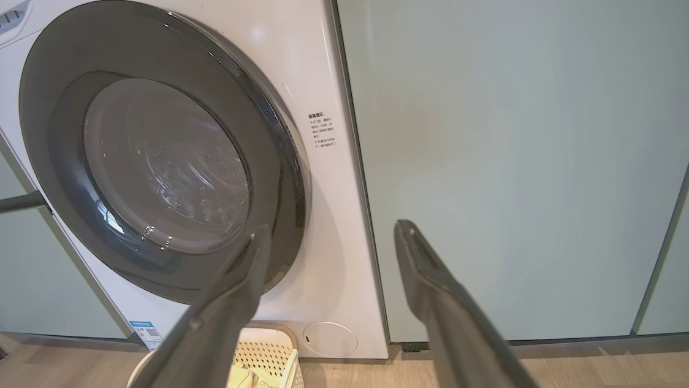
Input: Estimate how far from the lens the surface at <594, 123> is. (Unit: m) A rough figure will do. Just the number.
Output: 0.36
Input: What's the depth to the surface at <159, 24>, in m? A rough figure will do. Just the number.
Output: 0.34
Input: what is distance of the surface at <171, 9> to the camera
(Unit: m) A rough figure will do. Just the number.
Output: 0.35
